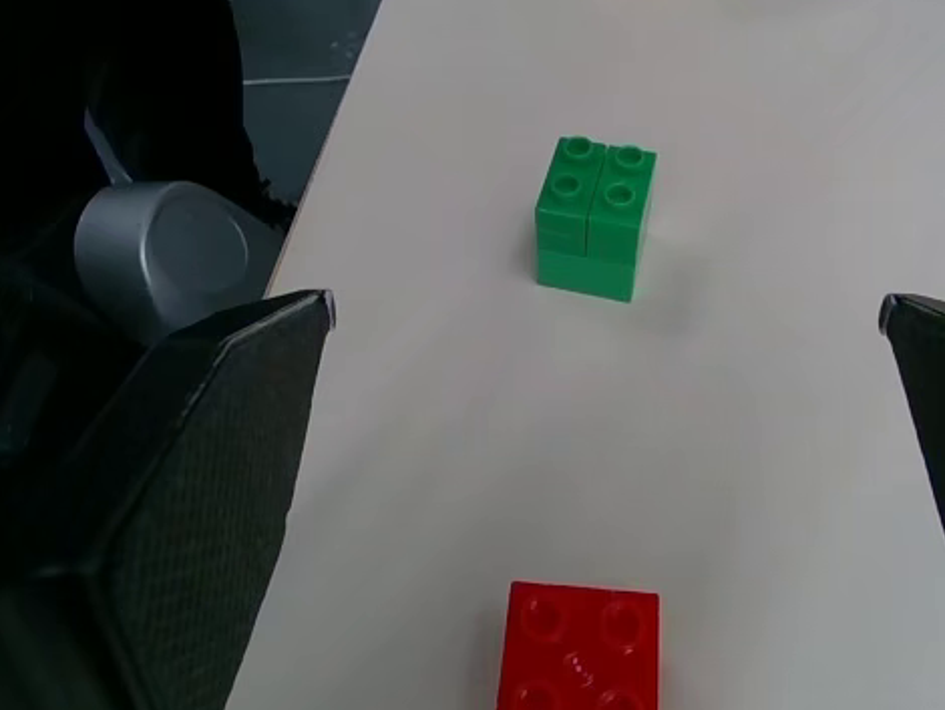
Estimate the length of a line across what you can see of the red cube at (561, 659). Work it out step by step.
Physical size: about 3.0 cm
Edges: (501, 659), (658, 659)
Size in pixels = 658 - 501 = 157 px
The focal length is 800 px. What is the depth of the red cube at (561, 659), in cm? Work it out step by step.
Depth = focal length * physical size / size in pixels = 800 * 3.0 / 157 = 15.3 cm
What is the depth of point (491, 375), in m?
0.23
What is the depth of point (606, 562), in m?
0.19
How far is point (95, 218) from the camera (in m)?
0.40
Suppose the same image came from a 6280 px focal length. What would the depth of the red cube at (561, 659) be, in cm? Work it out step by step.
Depth = focal length * physical size / size in pixels = 6280 * 3.0 / 157 = 120.0 cm
